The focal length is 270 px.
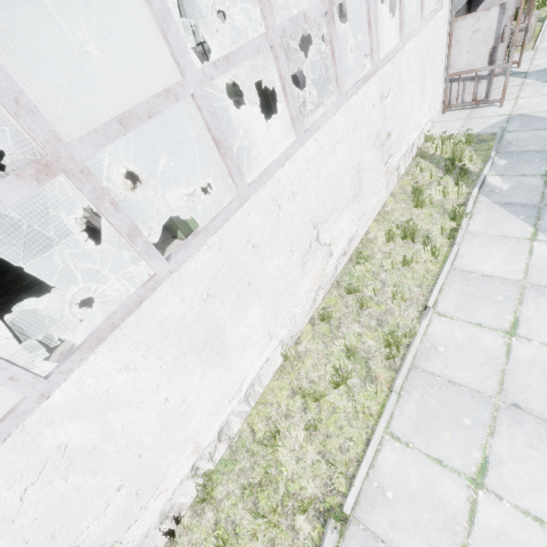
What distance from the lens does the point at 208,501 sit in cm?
366

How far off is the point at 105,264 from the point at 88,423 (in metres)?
8.17

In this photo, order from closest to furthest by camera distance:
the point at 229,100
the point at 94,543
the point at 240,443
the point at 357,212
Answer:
the point at 94,543 → the point at 240,443 → the point at 357,212 → the point at 229,100

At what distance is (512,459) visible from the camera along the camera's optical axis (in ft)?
9.75

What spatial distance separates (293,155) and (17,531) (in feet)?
15.1

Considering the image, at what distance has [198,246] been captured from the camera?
2.91 metres

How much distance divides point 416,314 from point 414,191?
3.39 m

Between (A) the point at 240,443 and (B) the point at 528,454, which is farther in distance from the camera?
(A) the point at 240,443

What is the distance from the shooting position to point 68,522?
2475 mm

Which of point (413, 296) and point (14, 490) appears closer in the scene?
point (14, 490)

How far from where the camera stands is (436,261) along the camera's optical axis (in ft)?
16.5

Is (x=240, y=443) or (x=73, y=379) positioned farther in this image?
(x=240, y=443)

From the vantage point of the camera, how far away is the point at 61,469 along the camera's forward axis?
2324 millimetres

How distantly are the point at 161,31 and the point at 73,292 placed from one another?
29.1 feet

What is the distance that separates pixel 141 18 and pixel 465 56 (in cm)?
1959

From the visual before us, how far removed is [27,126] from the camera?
5.66 ft

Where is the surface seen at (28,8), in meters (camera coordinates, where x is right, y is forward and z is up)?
(-9.05, 10.11, 9.78)

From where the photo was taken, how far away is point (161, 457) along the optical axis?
123 inches

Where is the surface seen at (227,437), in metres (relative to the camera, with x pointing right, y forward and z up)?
(-0.67, 4.00, -2.40)

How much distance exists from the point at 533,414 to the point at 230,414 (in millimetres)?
3730

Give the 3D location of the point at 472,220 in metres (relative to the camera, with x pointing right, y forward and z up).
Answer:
(3.93, 5.41, 1.06)

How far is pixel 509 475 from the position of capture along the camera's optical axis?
9.51ft

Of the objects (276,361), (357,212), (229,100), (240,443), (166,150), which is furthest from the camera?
(229,100)
